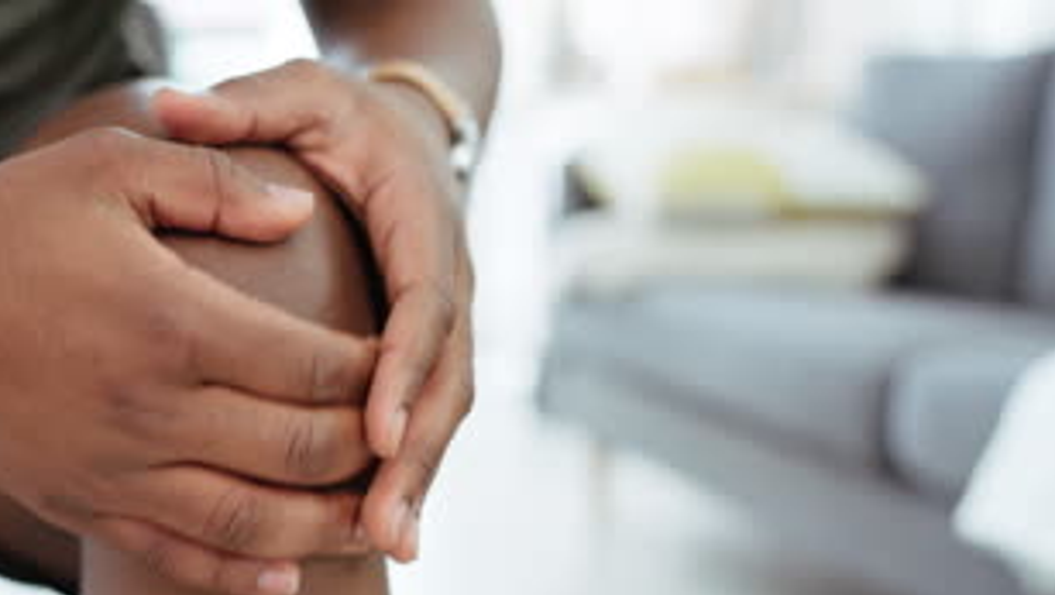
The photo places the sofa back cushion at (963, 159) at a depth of 11.8 feet.
